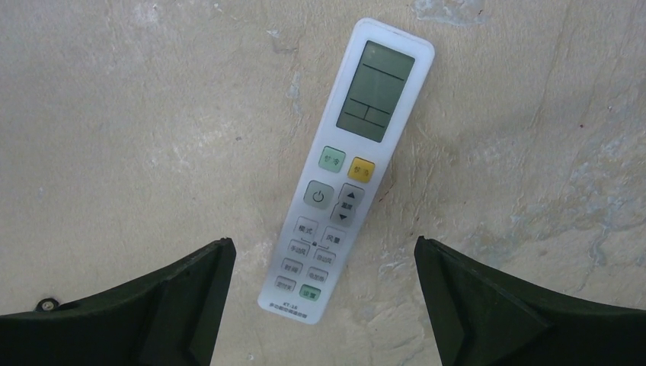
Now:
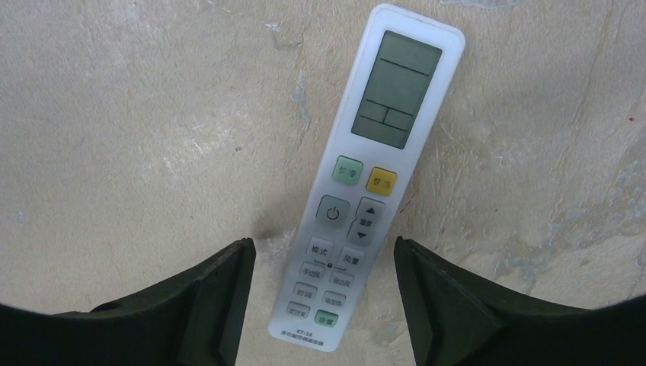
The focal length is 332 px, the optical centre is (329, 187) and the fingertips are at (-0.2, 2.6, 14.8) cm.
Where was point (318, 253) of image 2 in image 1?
[304, 232]
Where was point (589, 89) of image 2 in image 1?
[545, 98]
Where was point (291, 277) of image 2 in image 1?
[280, 253]
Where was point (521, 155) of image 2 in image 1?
[486, 153]
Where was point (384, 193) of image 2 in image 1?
[363, 180]
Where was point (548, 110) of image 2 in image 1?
[509, 115]
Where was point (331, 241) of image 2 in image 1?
[316, 221]
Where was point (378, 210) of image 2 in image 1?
[357, 195]
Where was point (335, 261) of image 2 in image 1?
[319, 240]
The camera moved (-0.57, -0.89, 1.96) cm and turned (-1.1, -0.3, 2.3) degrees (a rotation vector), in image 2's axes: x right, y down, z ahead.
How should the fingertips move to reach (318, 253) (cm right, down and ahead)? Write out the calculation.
In image 1: (304, 232)
Lens distortion: small
Corrected for the turn = (304, 232) rotated by (1.1, 0.3, -2.3) degrees = (307, 226)
Shift in y = 226 − 253 = -27 px
Pixels from centre = 226 − 187 = 39 px
Depth = (focal length × move down − pixels from centre × move ahead) ÷ shift = (332 × (-0.89) − 39 × 1.96) ÷ (-27) = (-295.48 − 76.44) ÷ (-27) = -371.92 ÷ (-27) = 13.8 cm
Right of the camera = (x − centre x) × depth ÷ focal length = (318 − 329) × 13.8 ÷ 332 = -0.5 cm
Down from the camera = (y − centre y) × depth ÷ focal length = (253 − 187) × 13.8 ÷ 332 = 2.7 cm
From the fingertips = (right, down, depth) − fingertips = (-0.5, 2.7, 13.8) − (-0.2, 2.6, 14.8) = (-0.3, 0.1, -1.0) cm
Would closing now pinch that exact spot? yes
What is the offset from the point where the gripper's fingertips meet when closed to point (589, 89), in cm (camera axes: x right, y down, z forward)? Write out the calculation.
In image 1: (545, 98)
Lens distortion: small
Corrected for the turn = (545, 98) rotated by (1.1, 0.3, -2.3) degrees = (545, 82)
Shift in x = 545 − 589 = -44 px
Pixels from centre = 545 − 329 = 216 px
Depth = (focal length × move right − pixels from centre × move ahead) ÷ shift = (332 × (-0.57) − 216 × 1.96) ÷ (-44) = (-189.24 − 423.36) ÷ (-44) = -612.6 ÷ (-44) = 13.9 cm
Right of the camera ≈ 11.1 cm
Down from the camera ≈ -4.2 cm
From the fingertips = (right, down, depth) − fingertips = (11.1, -4.2, 13.9) − (-0.2, 2.6, 14.8) = (11.3, -6.8, -0.9) cm
Would closing now pinch that exact spot? no
